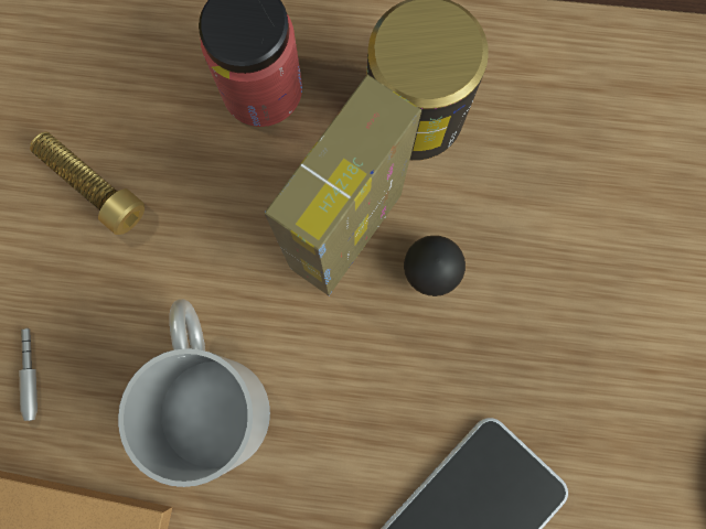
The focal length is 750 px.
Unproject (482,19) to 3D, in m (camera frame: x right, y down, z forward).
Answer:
(0.100, -0.189, 0.583)

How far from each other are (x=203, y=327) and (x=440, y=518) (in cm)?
21.2

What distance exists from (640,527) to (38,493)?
406 millimetres

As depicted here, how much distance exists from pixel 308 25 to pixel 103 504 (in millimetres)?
380

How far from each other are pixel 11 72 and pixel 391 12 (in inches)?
12.21

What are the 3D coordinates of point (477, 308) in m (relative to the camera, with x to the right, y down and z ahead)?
(0.089, 0.031, 0.543)

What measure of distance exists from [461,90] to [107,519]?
1.174ft

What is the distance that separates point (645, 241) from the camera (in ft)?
1.809

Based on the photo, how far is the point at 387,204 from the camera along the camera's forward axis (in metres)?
0.516

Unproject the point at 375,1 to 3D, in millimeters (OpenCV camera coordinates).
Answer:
(18, -205, 585)

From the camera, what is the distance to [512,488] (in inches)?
20.17

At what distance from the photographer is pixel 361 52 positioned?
0.578 metres

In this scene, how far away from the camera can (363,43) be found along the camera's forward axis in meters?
0.579

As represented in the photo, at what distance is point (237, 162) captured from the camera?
56.2 centimetres

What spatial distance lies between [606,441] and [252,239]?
0.288m

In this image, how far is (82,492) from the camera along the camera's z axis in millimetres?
504

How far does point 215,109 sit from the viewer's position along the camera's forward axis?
1.868 ft

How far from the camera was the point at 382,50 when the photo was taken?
1.509 ft
